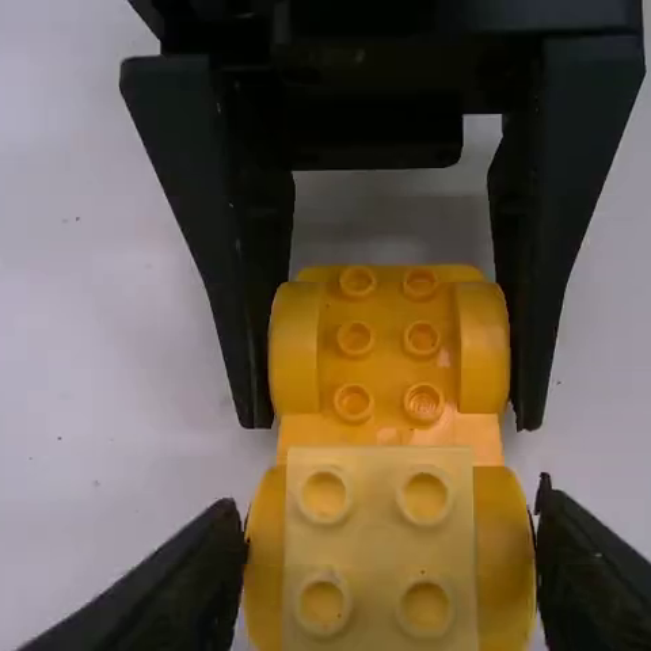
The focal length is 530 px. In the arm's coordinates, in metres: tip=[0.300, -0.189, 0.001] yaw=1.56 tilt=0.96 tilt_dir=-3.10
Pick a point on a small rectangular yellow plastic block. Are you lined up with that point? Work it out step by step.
Small rectangular yellow plastic block: pixel (379, 525)
Where the gripper would land if lowered vertically: (390, 527)
Error right in the image ≈ -0.002 m
Error up in the image ≈ 0.000 m
Image right, in the arm's axes = (cos(yaw), sin(yaw)) = (cos(1.56), sin(1.56)) = (0.011, 1.000)
Image up, in the arm's axes = (-sin(yaw), cos(yaw)) = (-1.000, 0.011)
Move = error right × image right + error up × image up = -0.002 × (0.011, 1.000) + 0.000 × (-1.000, 0.011) = (0.000, -0.002) m
New position = tip + move = (0.300, -0.189) + (0.000, -0.002) = (0.300, -0.191) m
Distance to move = √(0.000² + (-0.002)²) = 0.002 m
Lined up (within 0.02 m)? 0.002 < 0.02, so yes
